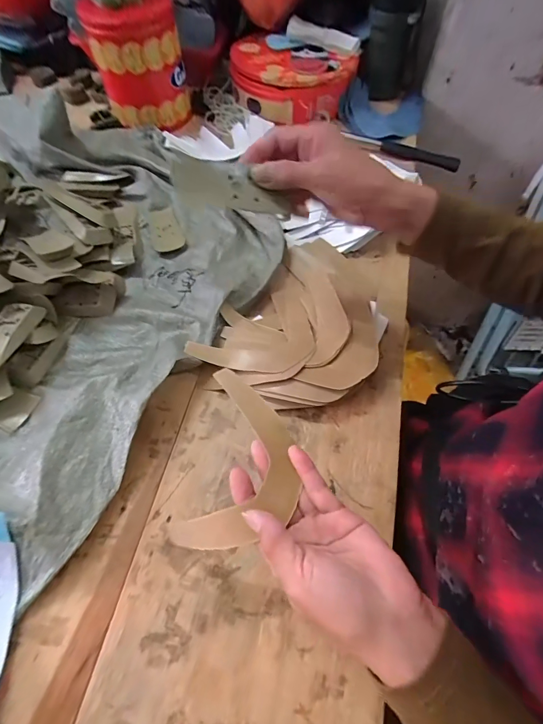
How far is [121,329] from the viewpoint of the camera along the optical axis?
1.473 ft

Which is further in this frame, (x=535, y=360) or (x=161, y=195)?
(x=535, y=360)

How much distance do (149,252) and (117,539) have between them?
14.73 inches

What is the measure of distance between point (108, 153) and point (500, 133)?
793 mm

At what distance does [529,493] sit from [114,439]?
1.135ft

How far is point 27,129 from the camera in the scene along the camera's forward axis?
0.528 m

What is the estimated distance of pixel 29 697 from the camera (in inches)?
11.31

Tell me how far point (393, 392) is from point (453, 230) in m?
0.183

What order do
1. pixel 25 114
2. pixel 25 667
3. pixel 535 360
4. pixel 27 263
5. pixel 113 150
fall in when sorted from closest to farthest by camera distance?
pixel 25 667
pixel 27 263
pixel 25 114
pixel 113 150
pixel 535 360

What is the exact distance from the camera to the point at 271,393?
15.23 inches

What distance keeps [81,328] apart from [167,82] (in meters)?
0.468

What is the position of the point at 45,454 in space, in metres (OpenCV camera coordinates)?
(-0.218, 0.089, 0.342)

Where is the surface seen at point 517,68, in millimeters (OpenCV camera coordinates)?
(456, -543, 657)

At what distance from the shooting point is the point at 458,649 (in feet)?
0.704

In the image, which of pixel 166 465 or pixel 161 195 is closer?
pixel 166 465

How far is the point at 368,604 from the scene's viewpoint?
0.689 ft

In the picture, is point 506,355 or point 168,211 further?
point 506,355

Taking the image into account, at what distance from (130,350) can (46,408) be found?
0.108 metres

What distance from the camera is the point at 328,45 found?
67.1cm

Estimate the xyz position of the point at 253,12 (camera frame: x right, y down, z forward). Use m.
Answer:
(-0.037, -0.719, 0.731)

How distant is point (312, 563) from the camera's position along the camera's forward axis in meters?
0.225

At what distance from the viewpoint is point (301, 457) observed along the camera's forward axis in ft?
0.915

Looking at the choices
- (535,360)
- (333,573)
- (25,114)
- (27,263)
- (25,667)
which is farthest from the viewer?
(535,360)
